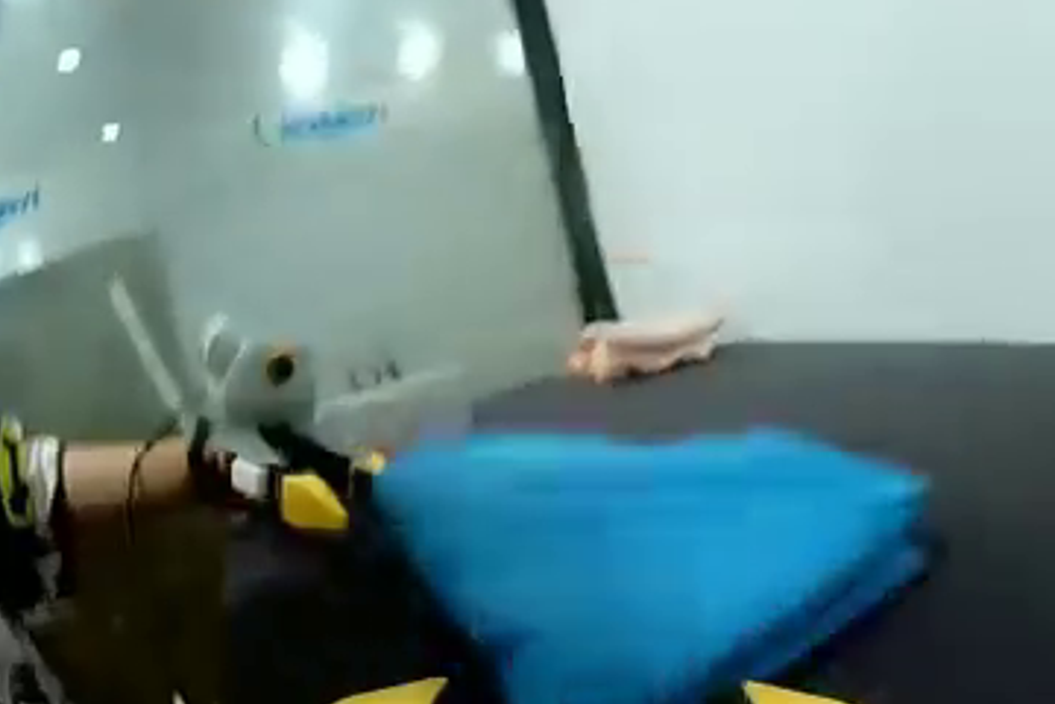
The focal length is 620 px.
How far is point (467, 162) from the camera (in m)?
1.063
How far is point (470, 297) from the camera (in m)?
1.094
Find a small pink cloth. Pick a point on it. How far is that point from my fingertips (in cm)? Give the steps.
Where the fingertips would meet: at (655, 656), depth ~ 12.8 cm
Small pink cloth: at (616, 347), depth ~ 78.6 cm
Ahead = object depth - fingertip depth = 78.6 - 12.8 = 65.8 cm
Right of the fingertips ~ 0.6 cm
Down from the fingertips ~ -12.7 cm
Distance = sqrt(ahead**2 + right**2 + down**2) = sqrt(65.8**2 + 0.6**2 + (-12.7)**2) = 67.0 cm
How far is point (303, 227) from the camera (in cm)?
92.8
